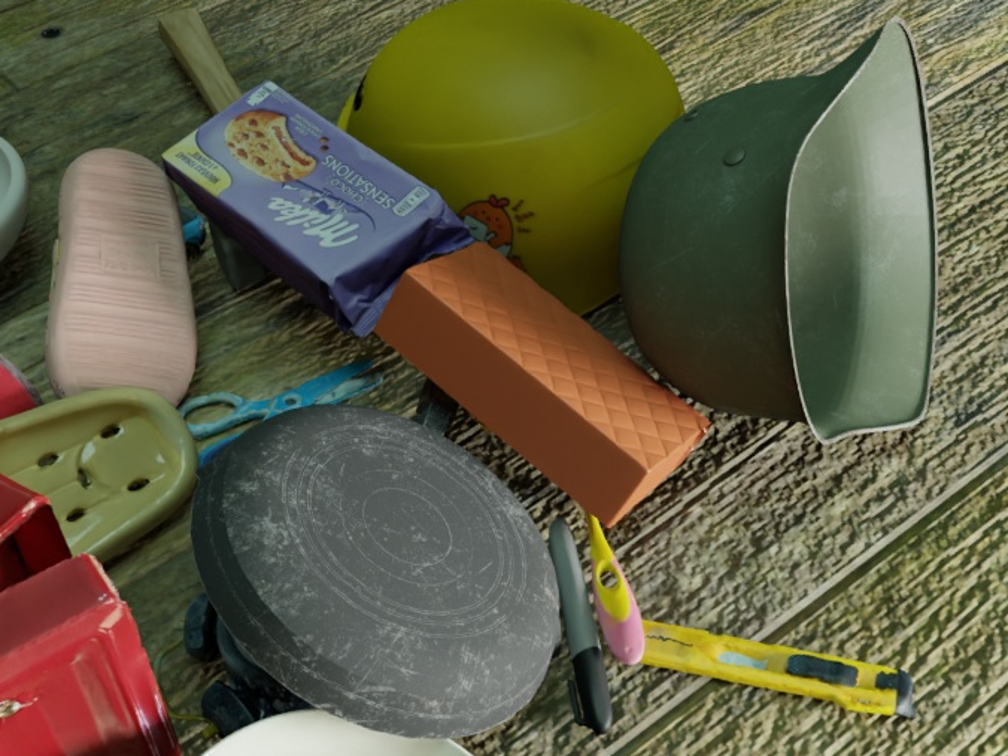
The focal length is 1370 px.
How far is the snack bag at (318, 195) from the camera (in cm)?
85.1
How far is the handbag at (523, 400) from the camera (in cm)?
77.6
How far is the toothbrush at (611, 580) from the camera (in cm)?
73.7
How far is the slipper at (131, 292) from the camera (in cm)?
87.4
